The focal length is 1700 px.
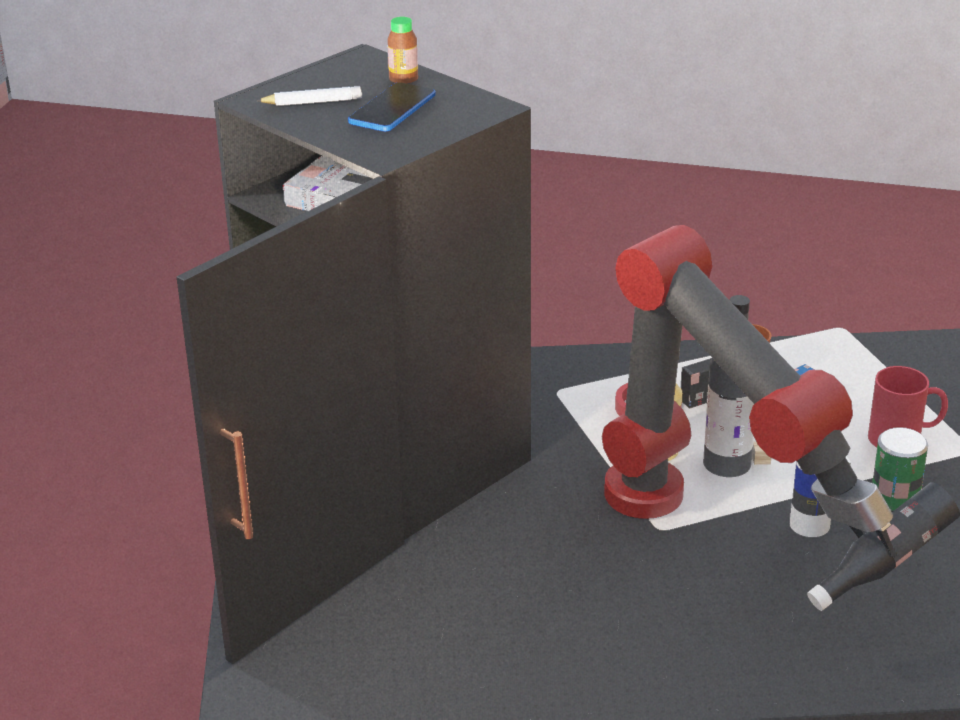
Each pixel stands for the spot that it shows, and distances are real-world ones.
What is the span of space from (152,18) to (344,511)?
3.38 m

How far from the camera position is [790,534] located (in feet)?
8.37

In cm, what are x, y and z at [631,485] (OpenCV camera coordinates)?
(23.1, 19.1, 259.1)

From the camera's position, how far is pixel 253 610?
232.2 centimetres

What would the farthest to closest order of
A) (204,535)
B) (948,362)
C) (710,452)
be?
(204,535) → (948,362) → (710,452)

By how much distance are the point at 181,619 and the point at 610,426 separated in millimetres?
1308

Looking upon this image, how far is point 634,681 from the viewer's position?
2292 mm

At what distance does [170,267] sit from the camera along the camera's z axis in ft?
15.48

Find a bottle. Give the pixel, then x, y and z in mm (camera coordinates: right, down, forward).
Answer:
(902, 536), at (563, 235, 2270)

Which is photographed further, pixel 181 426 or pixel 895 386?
pixel 181 426

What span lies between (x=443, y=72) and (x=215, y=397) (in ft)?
10.76

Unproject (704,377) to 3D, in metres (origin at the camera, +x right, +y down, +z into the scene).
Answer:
(0.371, 0.029, 2.814)

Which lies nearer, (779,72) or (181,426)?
(181,426)

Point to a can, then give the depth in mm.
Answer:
[899, 465], 2542 mm

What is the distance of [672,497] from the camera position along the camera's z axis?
2.58 metres

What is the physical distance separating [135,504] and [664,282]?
6.053 feet

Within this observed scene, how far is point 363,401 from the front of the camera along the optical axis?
2344 millimetres

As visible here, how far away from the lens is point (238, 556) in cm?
225.6

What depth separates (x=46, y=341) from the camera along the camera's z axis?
4.40 metres
